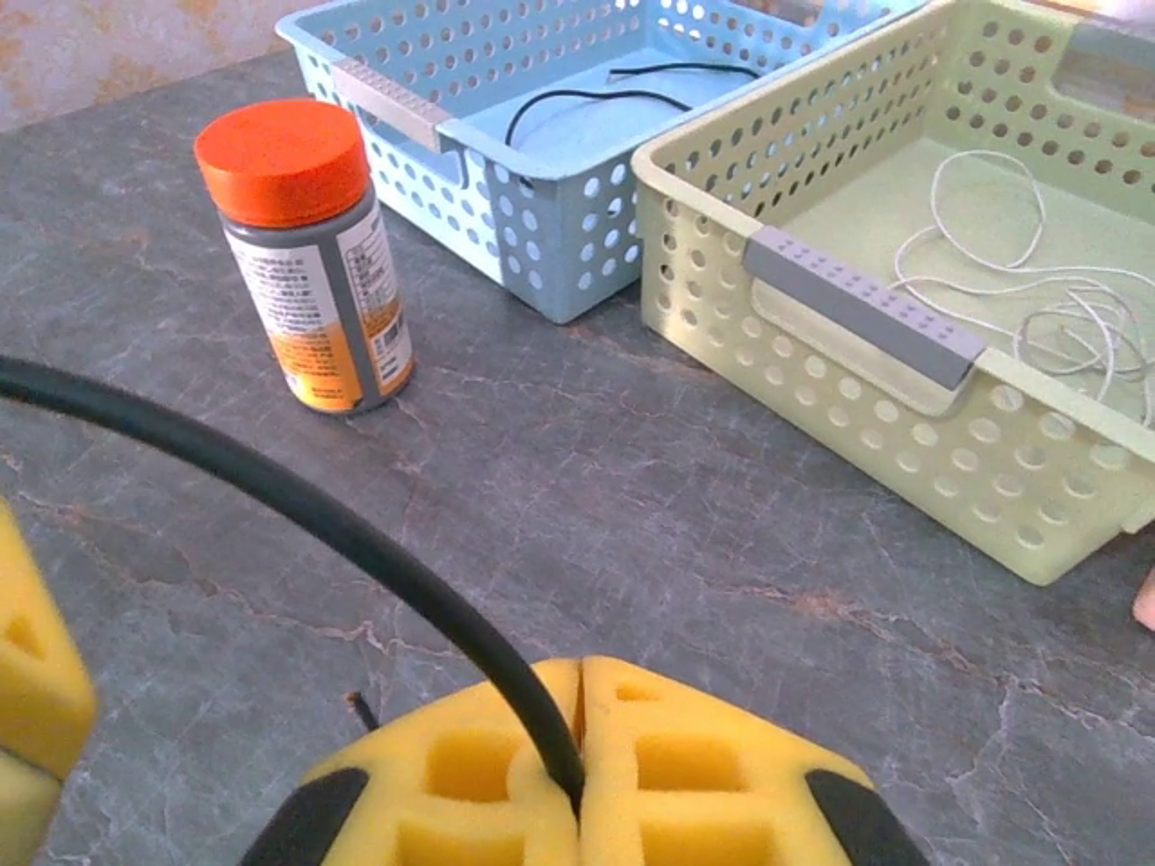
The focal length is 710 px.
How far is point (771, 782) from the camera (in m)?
0.062
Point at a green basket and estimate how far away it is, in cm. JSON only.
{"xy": [784, 199], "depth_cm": 36.3}
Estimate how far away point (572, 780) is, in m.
0.062
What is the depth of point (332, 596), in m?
0.238
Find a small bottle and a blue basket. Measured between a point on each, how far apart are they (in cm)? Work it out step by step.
Small bottle: at (282, 163), depth ≈ 21.4 cm
Blue basket: at (435, 76), depth ≈ 42.0 cm
Gap in the image plane ≈ 12.9 cm
Depth gap = 42.0 − 21.4 = 20.6 cm
Distance = √(gap in the image plane² + depth gap²) = √(12.9² + 20.6²) = 24.3 cm
